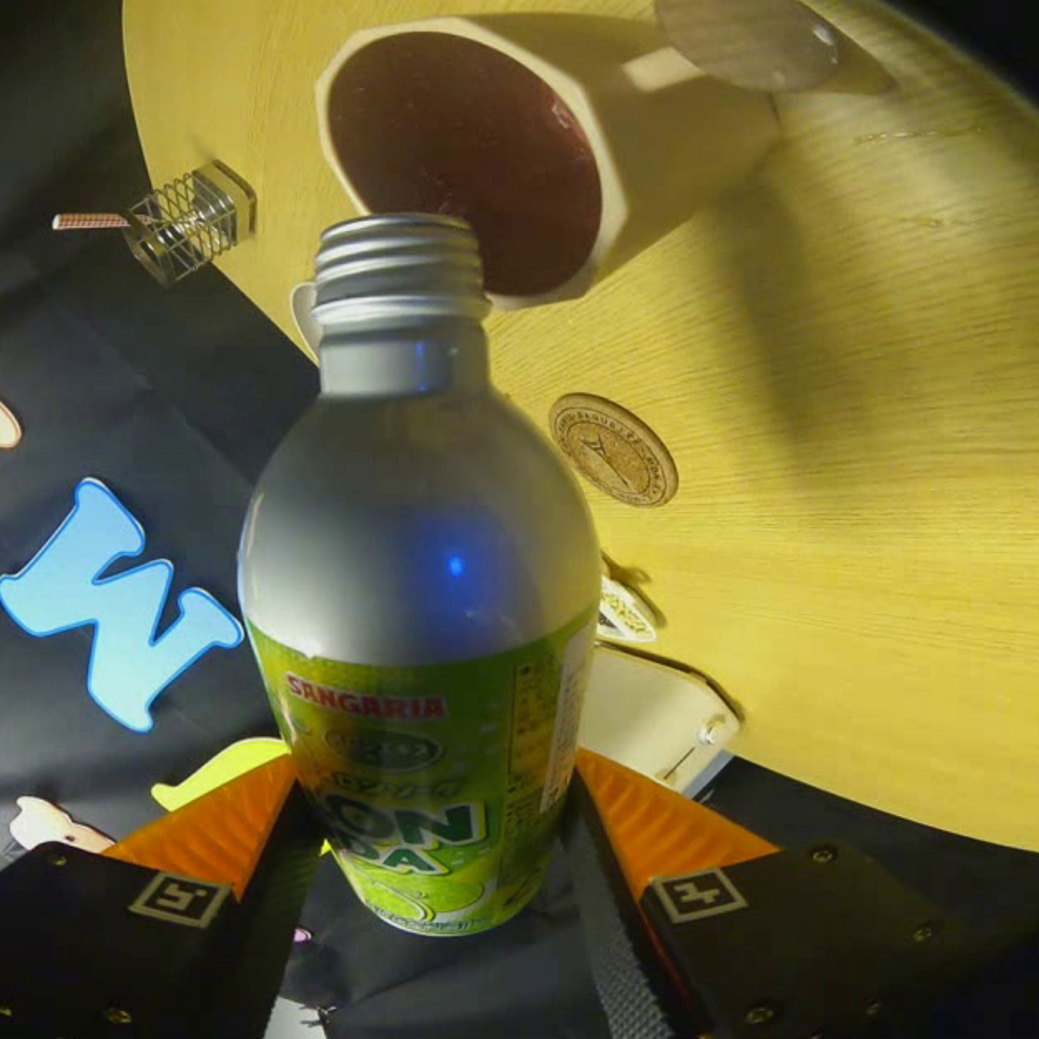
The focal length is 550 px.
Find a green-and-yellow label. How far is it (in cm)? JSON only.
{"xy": [429, 745], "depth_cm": 8.4}
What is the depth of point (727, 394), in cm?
21.7
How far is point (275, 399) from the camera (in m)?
0.68
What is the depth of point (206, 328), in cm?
65.0
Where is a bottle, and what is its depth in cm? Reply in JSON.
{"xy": [421, 582], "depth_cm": 7.4}
